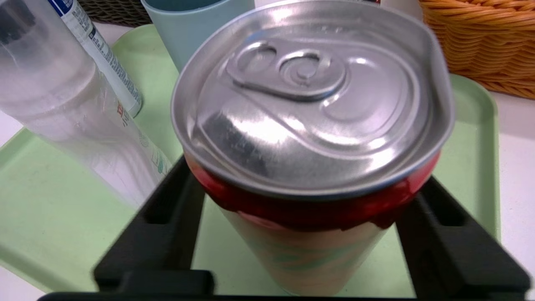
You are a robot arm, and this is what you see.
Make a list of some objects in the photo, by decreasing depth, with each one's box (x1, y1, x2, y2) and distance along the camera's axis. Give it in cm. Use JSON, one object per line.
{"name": "green tray", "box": [0, 25, 499, 297], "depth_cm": 20.7}
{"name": "orange wicker basket", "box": [419, 0, 535, 99], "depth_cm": 18.7}
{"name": "blue-gray cup", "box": [141, 0, 255, 71], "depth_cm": 15.8}
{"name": "clear plastic bottle", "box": [0, 0, 171, 207], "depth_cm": 10.2}

